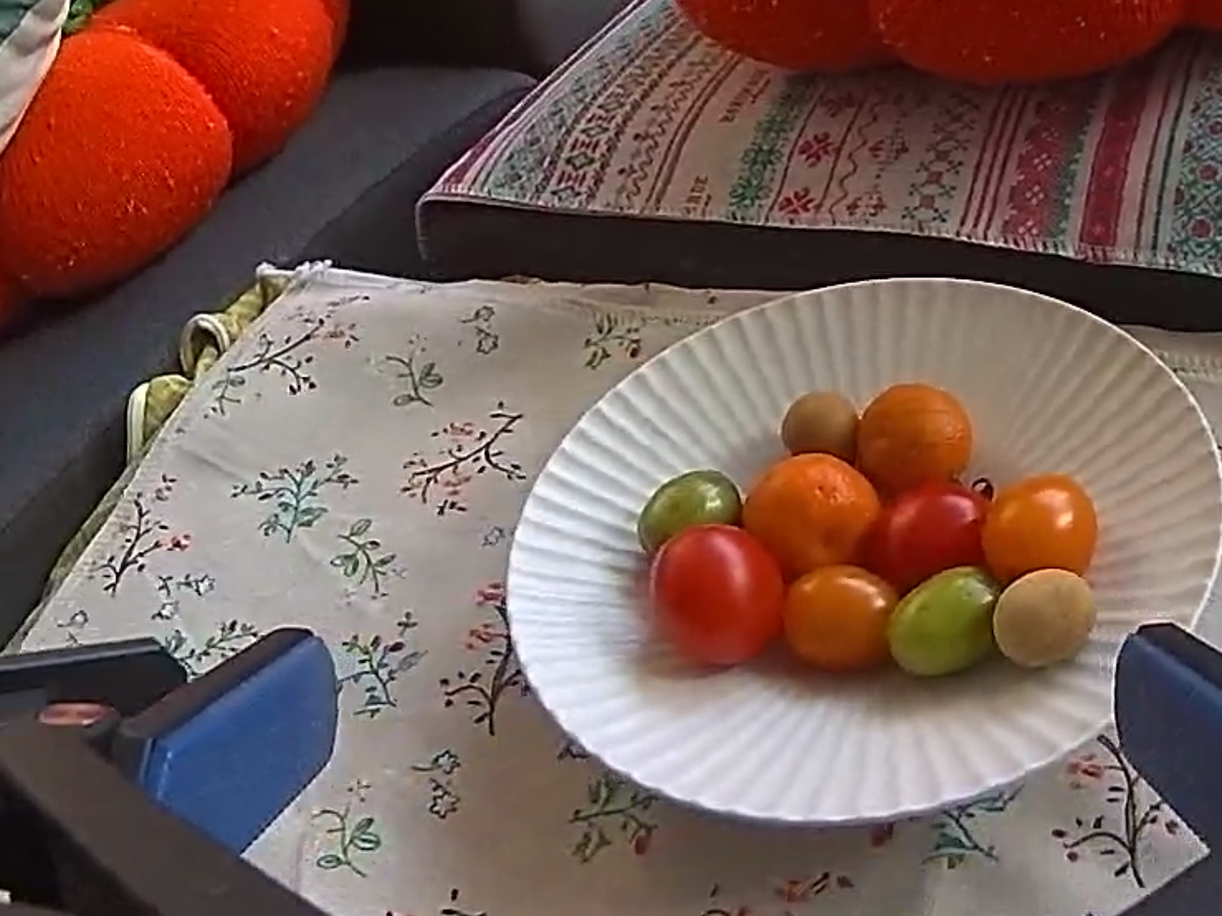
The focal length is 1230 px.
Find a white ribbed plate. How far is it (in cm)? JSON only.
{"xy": [776, 739], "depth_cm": 32.1}
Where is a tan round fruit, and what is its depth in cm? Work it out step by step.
Position in the image: (1042, 619)
Edge pixels: (994, 618), (1095, 618)
Span in the image = 1095 − 994 = 101 px
Physical span ≈ 2.7 cm
Depth = focal length × physical span / span in the image = 1230 × 2.7 / 101 = 32.9 cm
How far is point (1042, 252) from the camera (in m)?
0.444
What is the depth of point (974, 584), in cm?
33.0
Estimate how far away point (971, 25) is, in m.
0.423
